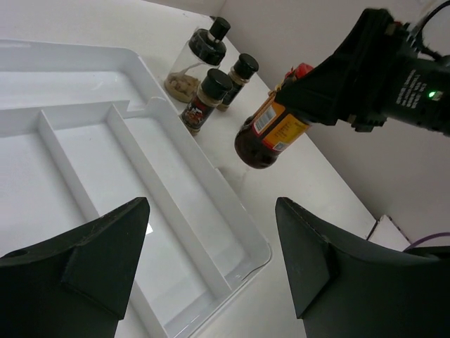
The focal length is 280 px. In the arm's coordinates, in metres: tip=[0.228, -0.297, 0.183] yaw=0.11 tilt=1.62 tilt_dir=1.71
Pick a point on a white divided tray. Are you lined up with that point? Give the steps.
White divided tray: pixel (94, 137)
Where the gripper would land if lowered vertically: (119, 293)
Error right in the picture ≈ -0.076 m
Error up in the picture ≈ 0.167 m
Picture right, in the arm's axes = (cos(yaw), sin(yaw)) = (cos(0.11), sin(0.11)) = (0.994, 0.110)
Picture up, in the arm's axes = (-sin(yaw), cos(yaw)) = (-0.110, 0.994)
Move = error right × picture right + error up × picture up = -0.076 × (0.994, 0.110) + 0.167 × (-0.110, 0.994) = (-0.094, 0.158) m
New position = tip + move = (0.228, -0.297) + (-0.094, 0.158) = (0.134, -0.139) m
Distance to move = √((-0.094)² + 0.158²) = 0.184 m
Lined up (within 0.02 m)? 0.184 ≥ 0.02, so no
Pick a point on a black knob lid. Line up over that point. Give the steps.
Black knob lid: pixel (221, 26)
Where the gripper would land if lowered vertically: (119, 293)
Error right in the picture ≈ 0.019 m
Error up in the picture ≈ 0.334 m
Picture right, in the arm's axes = (cos(yaw), sin(yaw)) = (cos(0.11), sin(0.11)) = (0.994, 0.110)
Picture up, in the arm's axes = (-sin(yaw), cos(yaw)) = (-0.110, 0.994)
Move = error right × picture right + error up × picture up = 0.019 × (0.994, 0.110) + 0.334 × (-0.110, 0.994) = (-0.018, 0.334) m
New position = tip + move = (0.228, -0.297) + (-0.018, 0.334) = (0.210, 0.037) m
Distance to move = √((-0.018)² + 0.334²) = 0.334 m
Lined up before moving (within 0.02 m)? 0.334 ≥ 0.02, so no
